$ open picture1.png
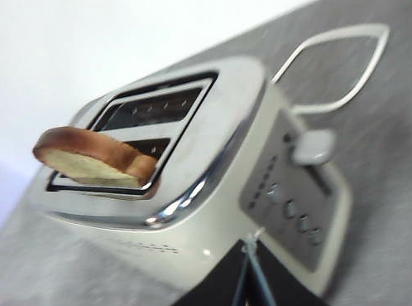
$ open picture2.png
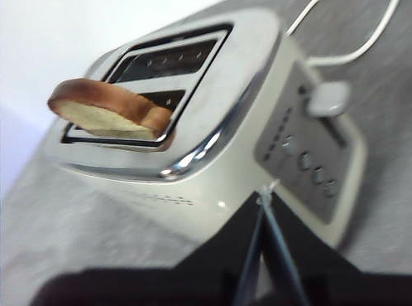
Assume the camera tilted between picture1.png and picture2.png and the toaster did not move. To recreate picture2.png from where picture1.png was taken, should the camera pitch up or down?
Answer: down
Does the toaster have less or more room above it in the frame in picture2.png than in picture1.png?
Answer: less
